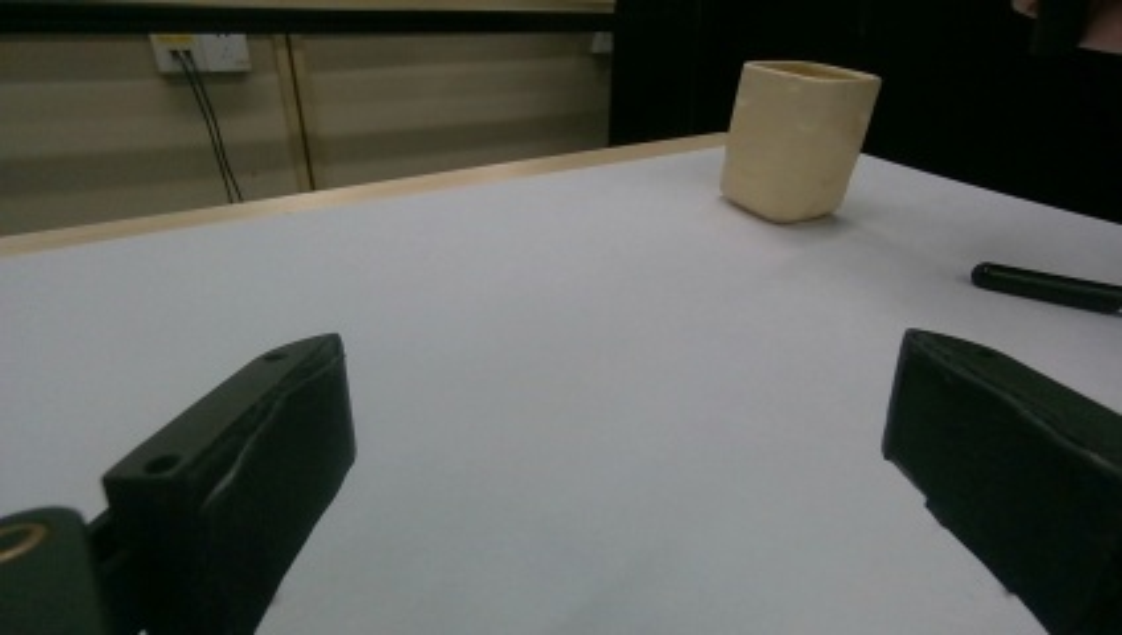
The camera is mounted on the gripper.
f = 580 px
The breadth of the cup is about ten centimetres.
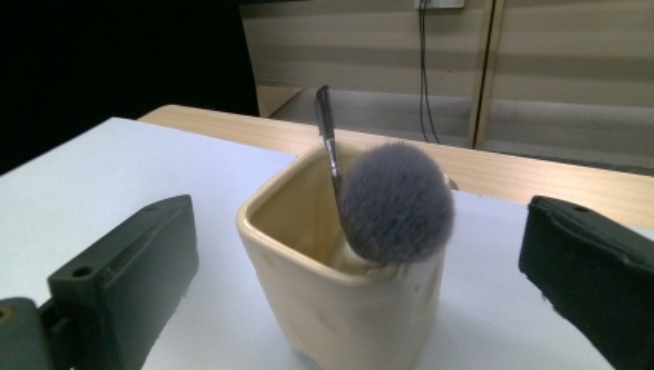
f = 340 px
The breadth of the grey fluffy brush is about three centimetres.
